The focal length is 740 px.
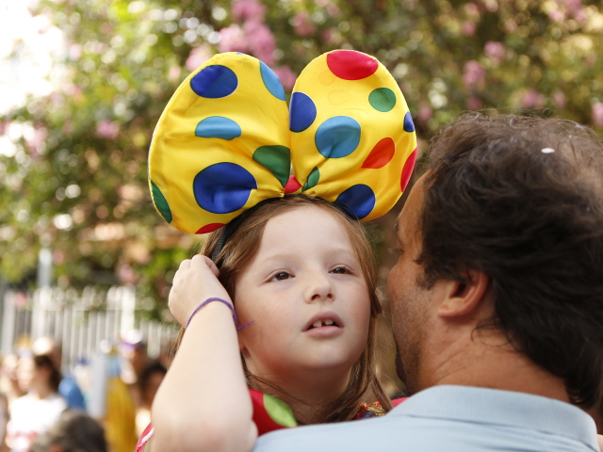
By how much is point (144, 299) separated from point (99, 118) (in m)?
2.38

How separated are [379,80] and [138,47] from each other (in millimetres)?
4798

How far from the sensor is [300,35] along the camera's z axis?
5652mm

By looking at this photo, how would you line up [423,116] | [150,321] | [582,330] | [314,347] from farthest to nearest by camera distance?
[150,321], [423,116], [314,347], [582,330]

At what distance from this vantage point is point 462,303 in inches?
58.5

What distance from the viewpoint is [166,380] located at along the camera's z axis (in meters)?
1.43

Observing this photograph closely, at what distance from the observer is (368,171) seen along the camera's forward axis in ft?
6.75

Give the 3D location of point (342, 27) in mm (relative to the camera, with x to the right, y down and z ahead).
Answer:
(316, -1528, 5738)

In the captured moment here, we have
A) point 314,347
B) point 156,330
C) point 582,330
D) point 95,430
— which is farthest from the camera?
point 156,330

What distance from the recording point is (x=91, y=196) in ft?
21.4

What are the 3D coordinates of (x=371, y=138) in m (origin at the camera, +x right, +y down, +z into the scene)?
(0.19, -0.24, 2.01)

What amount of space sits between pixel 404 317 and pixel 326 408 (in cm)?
44

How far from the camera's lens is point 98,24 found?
22.1ft

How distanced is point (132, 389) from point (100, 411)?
404mm

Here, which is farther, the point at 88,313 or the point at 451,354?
the point at 88,313

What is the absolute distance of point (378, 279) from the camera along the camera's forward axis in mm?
2099

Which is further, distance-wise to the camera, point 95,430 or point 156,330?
point 156,330

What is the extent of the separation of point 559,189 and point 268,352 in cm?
80

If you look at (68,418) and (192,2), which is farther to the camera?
(192,2)

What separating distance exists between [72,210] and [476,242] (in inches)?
219

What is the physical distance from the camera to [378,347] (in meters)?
2.24

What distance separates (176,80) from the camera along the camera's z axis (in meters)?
5.83

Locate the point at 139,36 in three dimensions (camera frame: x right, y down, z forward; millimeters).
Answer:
(-1402, -1647, 6463)
